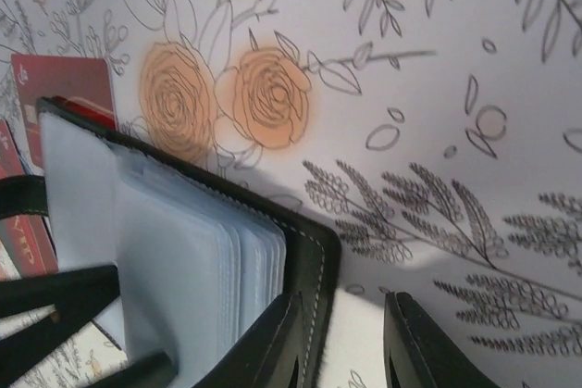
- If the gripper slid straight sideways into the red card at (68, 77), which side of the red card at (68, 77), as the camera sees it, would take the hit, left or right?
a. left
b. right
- b
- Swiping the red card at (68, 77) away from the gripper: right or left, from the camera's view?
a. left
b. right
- a
